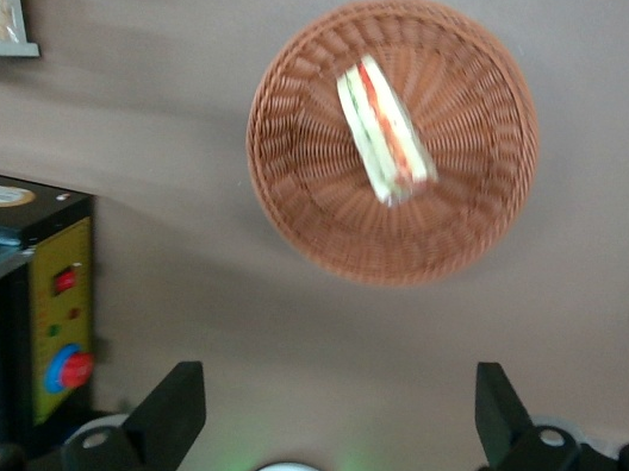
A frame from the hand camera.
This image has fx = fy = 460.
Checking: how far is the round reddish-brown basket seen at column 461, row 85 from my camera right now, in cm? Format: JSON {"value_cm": 48.0}
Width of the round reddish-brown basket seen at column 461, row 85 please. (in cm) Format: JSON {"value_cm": 28.8}
